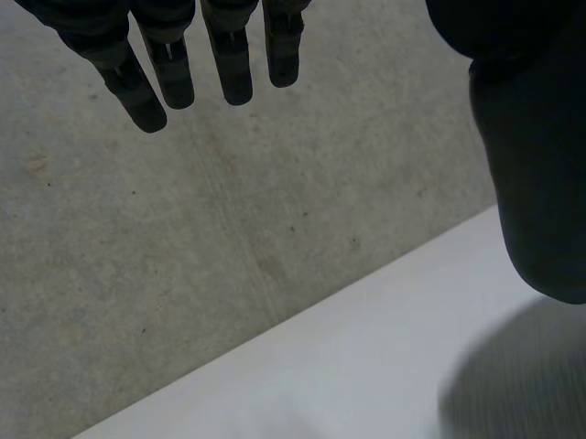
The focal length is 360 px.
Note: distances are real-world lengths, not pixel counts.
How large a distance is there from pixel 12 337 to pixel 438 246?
2.437ft

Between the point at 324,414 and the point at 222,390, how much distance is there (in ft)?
0.64

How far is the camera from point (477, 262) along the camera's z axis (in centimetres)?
57.1

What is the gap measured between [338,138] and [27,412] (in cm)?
69.3

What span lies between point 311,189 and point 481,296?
0.36 meters

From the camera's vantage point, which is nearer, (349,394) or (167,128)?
(349,394)

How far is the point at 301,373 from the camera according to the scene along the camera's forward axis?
0.45m

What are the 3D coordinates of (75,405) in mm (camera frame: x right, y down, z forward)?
(-334, 280, 544)

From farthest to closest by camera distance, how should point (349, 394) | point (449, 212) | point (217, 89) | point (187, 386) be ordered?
point (449, 212), point (217, 89), point (187, 386), point (349, 394)

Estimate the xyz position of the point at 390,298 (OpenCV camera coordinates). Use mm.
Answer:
(152, 120, 563)

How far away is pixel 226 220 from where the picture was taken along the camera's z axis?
2.121ft

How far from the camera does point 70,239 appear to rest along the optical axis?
0.56m

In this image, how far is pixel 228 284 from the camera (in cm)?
63.9

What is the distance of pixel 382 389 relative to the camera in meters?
0.36

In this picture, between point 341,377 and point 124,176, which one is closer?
point 341,377

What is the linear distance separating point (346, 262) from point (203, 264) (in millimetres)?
280

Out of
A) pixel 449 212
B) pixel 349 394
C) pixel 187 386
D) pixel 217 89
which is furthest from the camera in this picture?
pixel 449 212

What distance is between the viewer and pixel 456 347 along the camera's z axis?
0.38 meters

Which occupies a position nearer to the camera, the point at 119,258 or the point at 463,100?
the point at 119,258

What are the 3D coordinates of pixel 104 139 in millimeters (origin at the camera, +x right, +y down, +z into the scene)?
(-310, -137, 586)

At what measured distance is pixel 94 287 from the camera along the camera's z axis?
0.57 metres

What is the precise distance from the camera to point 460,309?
0.45m

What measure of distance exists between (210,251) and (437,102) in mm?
619
